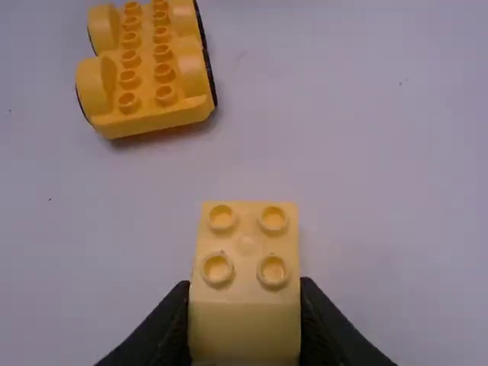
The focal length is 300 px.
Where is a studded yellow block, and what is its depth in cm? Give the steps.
Pixel: (245, 290)
Edge pixels: (191, 280), (299, 283)
Apparent size = √((299 − 191)² + (283 − 280)²) = 108 px
Actual size ≈ 3.1 cm
Depth = focal length × actual size / apparent size = 300 × 3.1 / 108 = 8.6 cm
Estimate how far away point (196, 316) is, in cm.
8.4
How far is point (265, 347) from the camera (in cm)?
8.4
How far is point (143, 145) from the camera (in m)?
0.146
